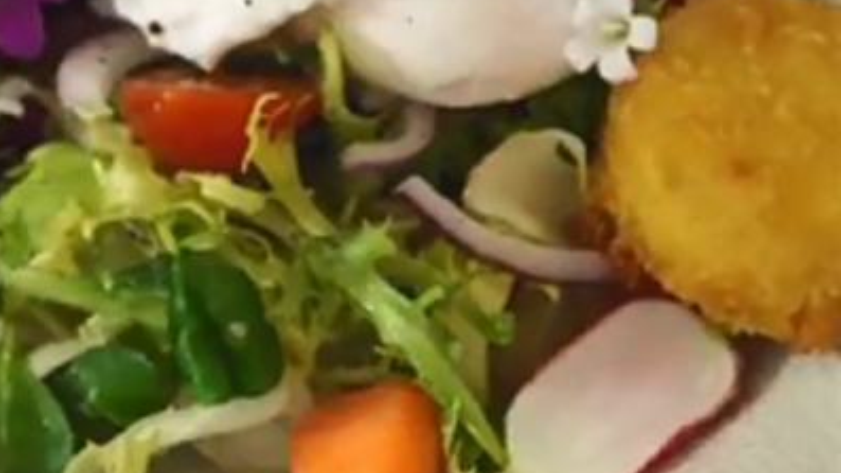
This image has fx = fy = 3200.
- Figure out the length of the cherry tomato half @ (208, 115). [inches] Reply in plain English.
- About 1.1 inches, I think.
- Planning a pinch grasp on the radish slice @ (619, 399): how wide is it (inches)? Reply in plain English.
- Around 0.7 inches across.
